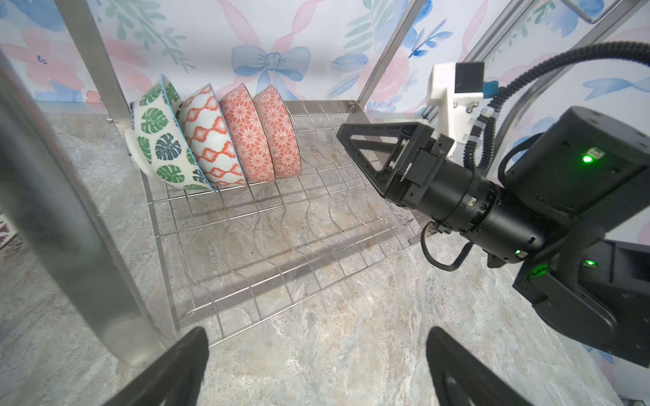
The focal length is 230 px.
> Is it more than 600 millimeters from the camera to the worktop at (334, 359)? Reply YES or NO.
NO
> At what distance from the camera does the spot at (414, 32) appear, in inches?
18.7 inches
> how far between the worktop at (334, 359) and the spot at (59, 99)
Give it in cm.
52.0 centimeters
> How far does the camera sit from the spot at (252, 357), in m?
0.258 meters
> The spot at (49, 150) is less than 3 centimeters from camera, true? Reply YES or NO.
NO
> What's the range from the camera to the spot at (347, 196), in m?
0.420 meters
